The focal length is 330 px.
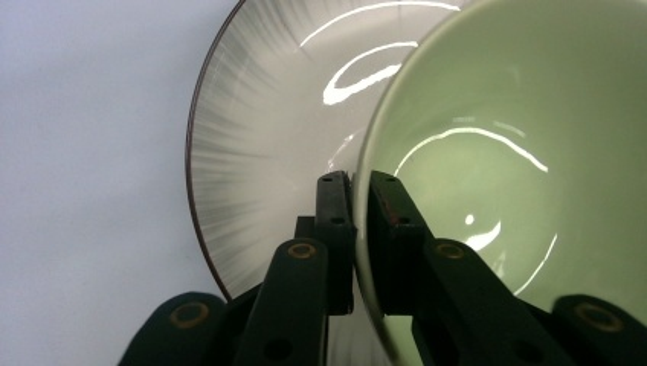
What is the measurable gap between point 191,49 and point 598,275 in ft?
0.635

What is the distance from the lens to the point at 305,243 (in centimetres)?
7.4

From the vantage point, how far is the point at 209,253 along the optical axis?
10.6cm

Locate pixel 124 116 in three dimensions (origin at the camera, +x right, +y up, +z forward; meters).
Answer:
(-0.082, 0.028, 0.136)

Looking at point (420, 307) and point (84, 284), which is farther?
point (84, 284)

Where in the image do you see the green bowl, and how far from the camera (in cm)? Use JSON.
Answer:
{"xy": [519, 153], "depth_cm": 15.1}

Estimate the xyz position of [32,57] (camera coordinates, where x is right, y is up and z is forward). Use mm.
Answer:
(-116, 51, 132)

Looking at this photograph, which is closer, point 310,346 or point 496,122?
point 310,346

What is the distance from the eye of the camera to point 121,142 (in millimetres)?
135

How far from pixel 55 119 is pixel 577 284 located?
0.226m

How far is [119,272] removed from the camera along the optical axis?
0.431ft

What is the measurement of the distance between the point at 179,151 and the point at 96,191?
0.116 ft

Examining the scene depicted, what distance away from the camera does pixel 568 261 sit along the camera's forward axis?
146 mm

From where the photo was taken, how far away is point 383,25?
0.145m

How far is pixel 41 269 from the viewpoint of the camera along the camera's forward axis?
127 millimetres

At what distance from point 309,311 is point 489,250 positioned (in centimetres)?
13.2

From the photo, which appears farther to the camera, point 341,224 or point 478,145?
point 478,145

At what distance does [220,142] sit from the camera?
0.391ft
